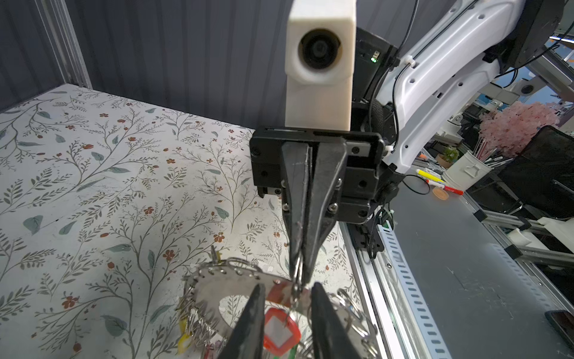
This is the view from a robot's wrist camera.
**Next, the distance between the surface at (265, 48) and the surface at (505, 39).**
47.2 centimeters

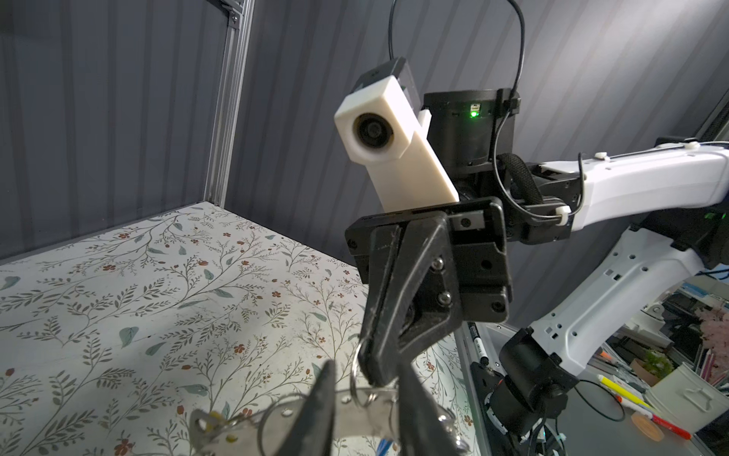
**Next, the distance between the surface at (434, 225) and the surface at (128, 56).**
58.6 centimeters

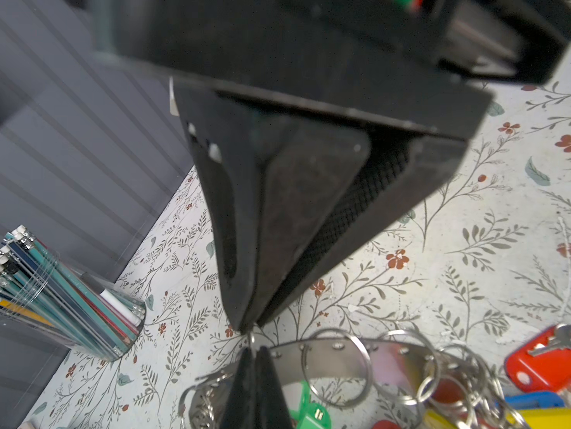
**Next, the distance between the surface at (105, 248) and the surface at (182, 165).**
24.0 centimeters

